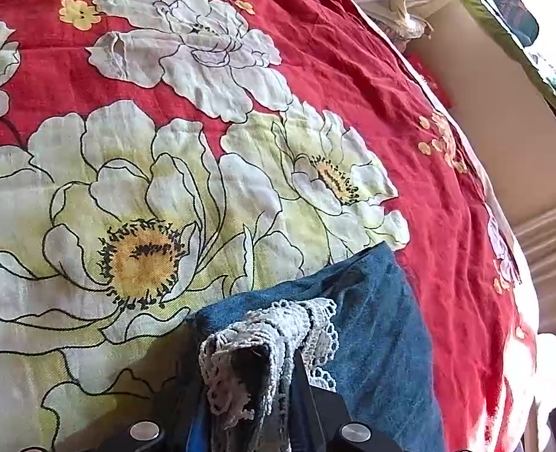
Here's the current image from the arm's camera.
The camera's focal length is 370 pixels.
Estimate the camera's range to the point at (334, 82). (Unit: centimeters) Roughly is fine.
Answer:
~34 centimeters
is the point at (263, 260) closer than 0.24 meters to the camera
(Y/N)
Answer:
Y
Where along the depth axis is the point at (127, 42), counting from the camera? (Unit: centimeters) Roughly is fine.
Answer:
~20 centimeters
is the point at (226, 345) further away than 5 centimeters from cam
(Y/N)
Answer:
Y
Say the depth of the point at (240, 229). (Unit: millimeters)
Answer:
~188 millimeters
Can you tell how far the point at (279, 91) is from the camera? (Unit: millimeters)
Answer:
~268 millimeters
